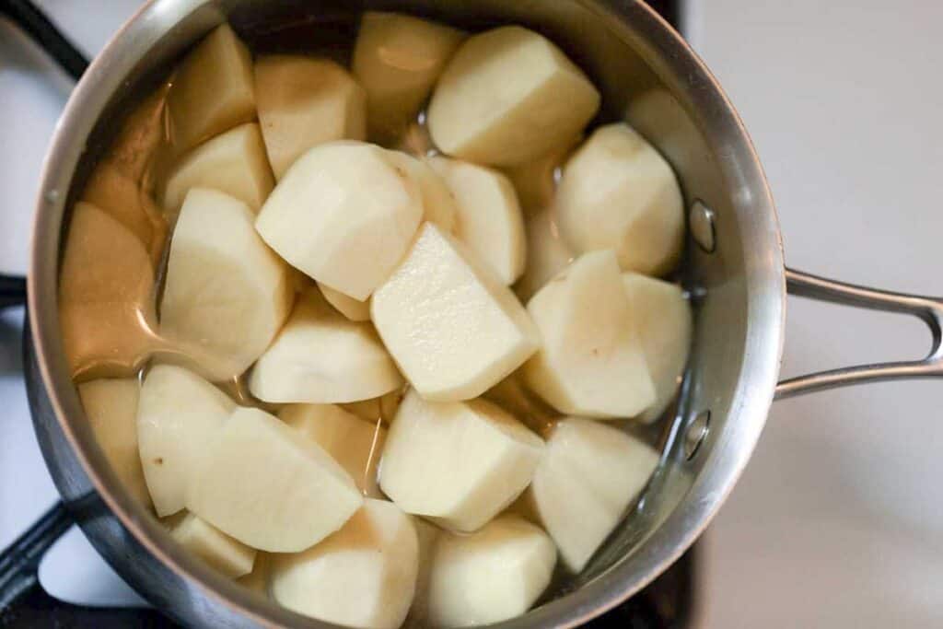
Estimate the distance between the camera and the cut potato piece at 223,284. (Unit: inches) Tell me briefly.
15.3 inches or so.
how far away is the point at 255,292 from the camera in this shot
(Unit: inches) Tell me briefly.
Depth: 15.3 inches.
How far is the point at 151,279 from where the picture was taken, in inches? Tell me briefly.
Around 15.6 inches.
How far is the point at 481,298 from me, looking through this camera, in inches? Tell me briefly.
15.3 inches from the camera.
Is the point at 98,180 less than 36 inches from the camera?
Yes
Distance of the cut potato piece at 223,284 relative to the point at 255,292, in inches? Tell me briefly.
Looks like 0.4 inches.
